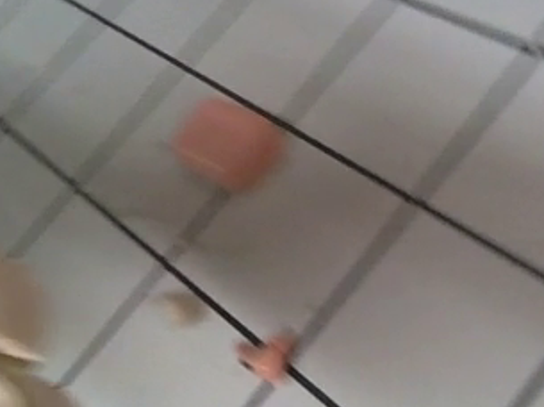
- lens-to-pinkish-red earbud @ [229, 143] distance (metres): 0.386
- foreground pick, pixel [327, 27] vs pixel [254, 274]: pixel [254, 274]
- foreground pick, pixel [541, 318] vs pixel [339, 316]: pixel [541, 318]
